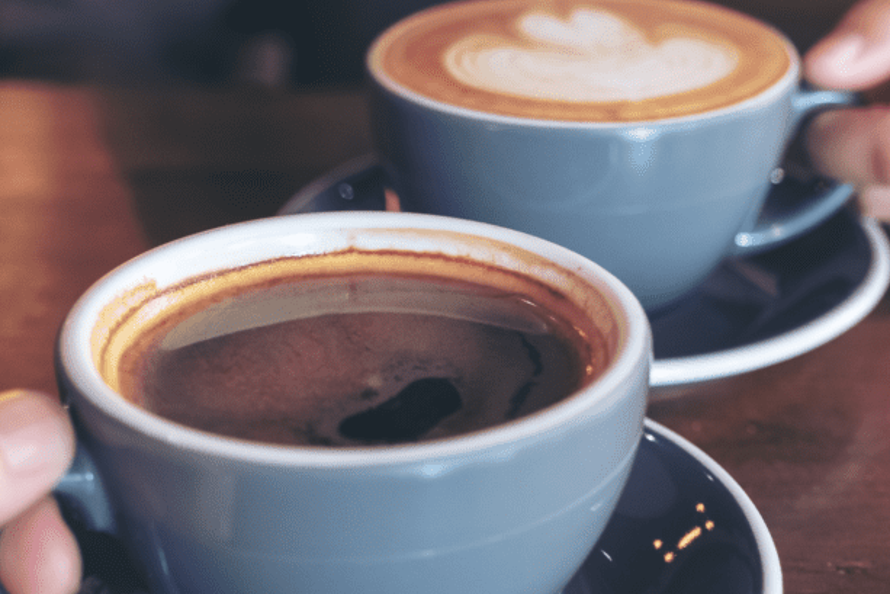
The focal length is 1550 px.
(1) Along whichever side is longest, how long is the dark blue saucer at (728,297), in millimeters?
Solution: 138
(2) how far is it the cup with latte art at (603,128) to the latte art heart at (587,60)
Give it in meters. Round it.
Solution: 0.05
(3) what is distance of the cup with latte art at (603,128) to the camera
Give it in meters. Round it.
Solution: 0.32
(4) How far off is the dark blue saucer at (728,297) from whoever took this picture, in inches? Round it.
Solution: 15
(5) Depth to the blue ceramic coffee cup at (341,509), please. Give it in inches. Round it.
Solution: 9
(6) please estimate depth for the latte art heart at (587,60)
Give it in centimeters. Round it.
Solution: 37
